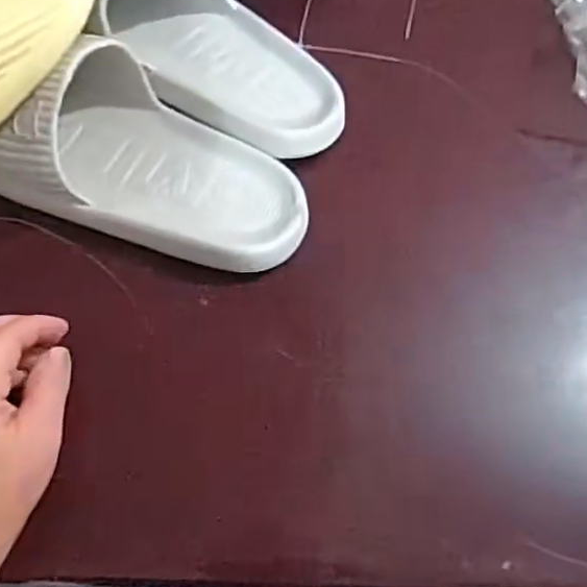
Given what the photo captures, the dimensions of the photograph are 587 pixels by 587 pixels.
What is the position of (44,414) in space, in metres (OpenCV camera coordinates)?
(-0.131, 0.063, 0.345)

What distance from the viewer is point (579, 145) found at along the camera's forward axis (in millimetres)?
497

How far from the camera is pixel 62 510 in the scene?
0.551m

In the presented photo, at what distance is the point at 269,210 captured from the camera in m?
0.432

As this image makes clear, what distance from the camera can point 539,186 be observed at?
495 millimetres

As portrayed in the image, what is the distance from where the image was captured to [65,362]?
1.208ft

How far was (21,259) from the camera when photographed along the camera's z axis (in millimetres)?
497

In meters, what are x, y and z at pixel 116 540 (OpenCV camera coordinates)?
(-0.149, 0.205, 0.557)

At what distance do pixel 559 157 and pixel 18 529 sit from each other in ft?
1.409

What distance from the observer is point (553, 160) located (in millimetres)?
498

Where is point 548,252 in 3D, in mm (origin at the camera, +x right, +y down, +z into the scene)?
(182, -30, 489)

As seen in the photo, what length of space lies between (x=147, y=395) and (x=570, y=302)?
34.1cm

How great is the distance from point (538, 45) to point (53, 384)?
44.4 cm

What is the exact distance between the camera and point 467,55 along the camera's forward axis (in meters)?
0.533

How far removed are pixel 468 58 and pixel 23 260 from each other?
15.04 inches

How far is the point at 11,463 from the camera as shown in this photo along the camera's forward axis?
1.067 feet
